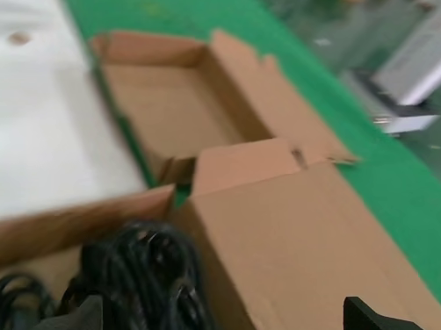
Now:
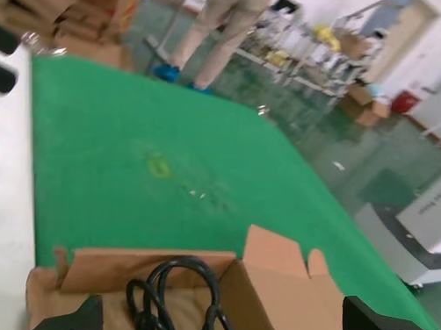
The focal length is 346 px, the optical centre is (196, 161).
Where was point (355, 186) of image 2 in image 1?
[340, 60]
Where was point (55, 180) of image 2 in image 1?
[82, 15]
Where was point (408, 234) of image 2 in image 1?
[382, 91]
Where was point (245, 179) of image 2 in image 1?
[216, 18]
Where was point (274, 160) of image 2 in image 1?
[240, 7]
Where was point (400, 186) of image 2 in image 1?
[385, 57]
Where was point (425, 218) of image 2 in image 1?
[399, 75]
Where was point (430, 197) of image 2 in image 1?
[404, 54]
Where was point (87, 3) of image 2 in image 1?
out of view
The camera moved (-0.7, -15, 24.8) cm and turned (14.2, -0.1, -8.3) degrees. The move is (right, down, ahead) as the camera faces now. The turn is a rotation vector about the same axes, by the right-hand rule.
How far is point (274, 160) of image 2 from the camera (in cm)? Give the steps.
Same point in image 1: (240, 7)
Lens distortion: small
Without the rotation = (240, 7) rotated by (-14.2, 0.1, 8.3) degrees = (252, 108)
Parallax in y = 108 - 160 = -52 px
Pixels from centre = 108 - 161 = -53 px
Depth = (focal length * move down - pixels from centre * move ahead) / parallax = (346 * (-15) - (-53) * 24.8) / (-52) = (-5190 - (-1314.4)) / (-52) = -3875.6 / (-52) = 74.5 cm
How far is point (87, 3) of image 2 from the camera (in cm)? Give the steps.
Same point in image 1: out of view, so can't triangulate
Estimated depth ≈ 175.4 cm
